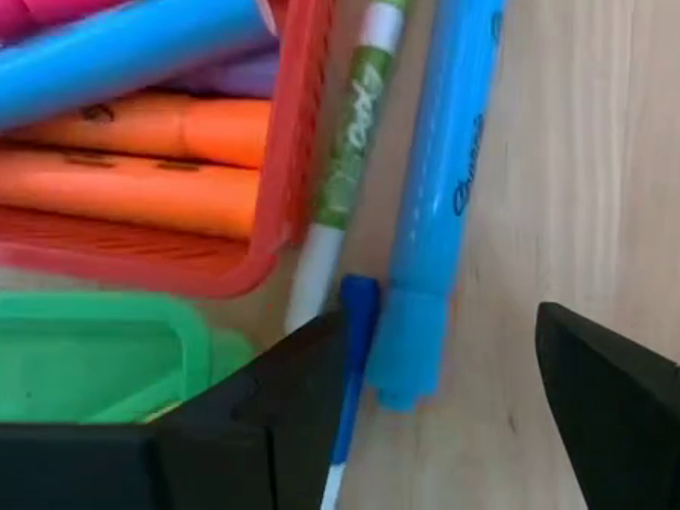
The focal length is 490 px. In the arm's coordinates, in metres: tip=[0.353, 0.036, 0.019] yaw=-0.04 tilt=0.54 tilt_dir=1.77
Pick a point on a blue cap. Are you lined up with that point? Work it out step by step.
Blue cap: at (410, 333)
Spot straight below the gripper: (440, 322)
Offset right in the picture ≈ -0.007 m
Offset up in the picture ≈ -0.002 m
Picture right, in the arm's axes = (cos(yaw), sin(yaw)) = (cos(-0.04), sin(-0.04)) = (0.999, -0.040)
Picture up, in the arm's axes = (-sin(yaw), cos(yaw)) = (0.040, 0.999)
Move = offset right * picture right + offset up * picture up = -0.007 * (0.999, -0.040) + (-0.002) * (0.040, 0.999) = (-0.007, -0.002) m
New position = tip + move = (0.353, 0.036) + (-0.007, -0.002) = (0.346, 0.034) m
Length of the move = sqrt((-0.007)^2 + (-0.002)^2) = 0.007 m
Lined up (within 0.02 m)? 0.007 < 0.02, so yes
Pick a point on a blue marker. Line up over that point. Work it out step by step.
Blue marker: at (468, 26)
Spot straight below the gripper: (440, 322)
Offset right in the picture ≈ 0.007 m
Offset up in the picture ≈ 0.069 m
Picture right, in the arm's axes = (cos(yaw), sin(yaw)) = (cos(-0.04), sin(-0.04)) = (0.999, -0.040)
Picture up, in the arm's axes = (-sin(yaw), cos(yaw)) = (0.040, 0.999)
Move = offset right * picture right + offset up * picture up = 0.007 * (0.999, -0.040) + 0.069 * (0.040, 0.999) = (0.010, 0.069) m
New position = tip + move = (0.353, 0.036) + (0.010, 0.069) = (0.363, 0.105) m
Length of the move = sqrt(0.010^2 + 0.069^2) = 0.070 m
Already lined up (within 0.02 m)? 0.070 >= 0.02, so no
